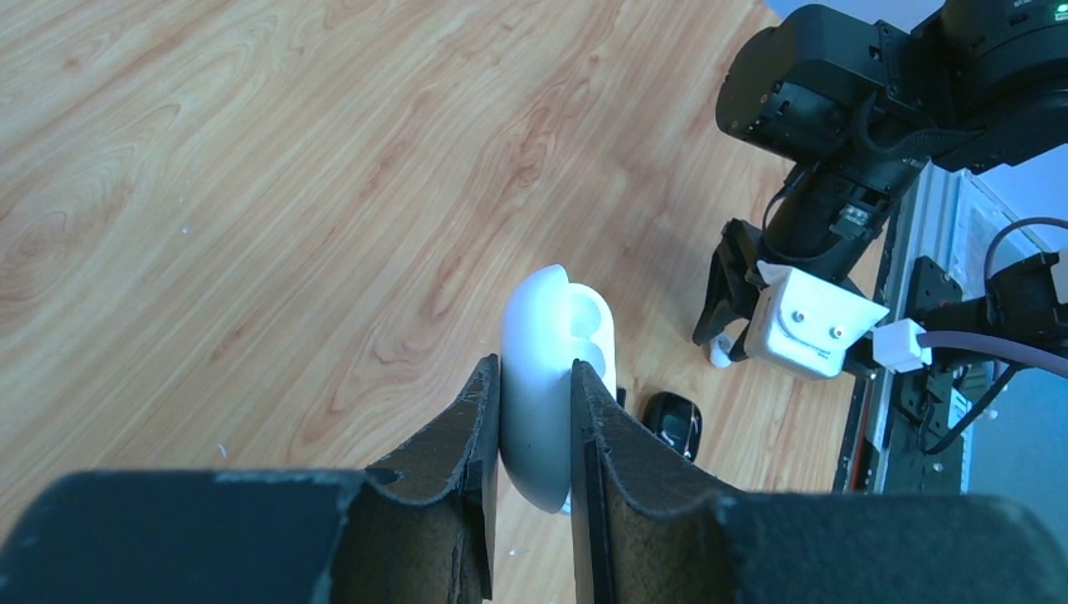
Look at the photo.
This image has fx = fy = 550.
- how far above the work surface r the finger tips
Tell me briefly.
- To bring its tips level with the work surface, the hand must descend 8.0 inches.
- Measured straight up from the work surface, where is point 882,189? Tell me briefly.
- Relative to the work surface, the height of point 882,189 is 7.0 inches.
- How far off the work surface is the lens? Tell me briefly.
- The camera is 13.3 inches above the work surface.
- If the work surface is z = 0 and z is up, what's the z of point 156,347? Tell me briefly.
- Measured up from the work surface, point 156,347 is at 0.0 inches.
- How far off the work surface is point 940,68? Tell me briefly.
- Point 940,68 is 8.7 inches above the work surface.
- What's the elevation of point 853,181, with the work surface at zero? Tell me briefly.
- Point 853,181 is 6.7 inches above the work surface.
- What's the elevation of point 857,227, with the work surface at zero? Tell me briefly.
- Measured up from the work surface, point 857,227 is at 6.3 inches.
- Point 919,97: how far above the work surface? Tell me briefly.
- Point 919,97 is 8.5 inches above the work surface.
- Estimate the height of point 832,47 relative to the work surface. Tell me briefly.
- Measured up from the work surface, point 832,47 is at 8.3 inches.
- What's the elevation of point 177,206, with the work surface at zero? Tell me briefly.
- Measured up from the work surface, point 177,206 is at 0.0 inches.
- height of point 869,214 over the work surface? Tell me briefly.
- Point 869,214 is 6.5 inches above the work surface.
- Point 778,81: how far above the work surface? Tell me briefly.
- Measured up from the work surface, point 778,81 is at 7.5 inches.
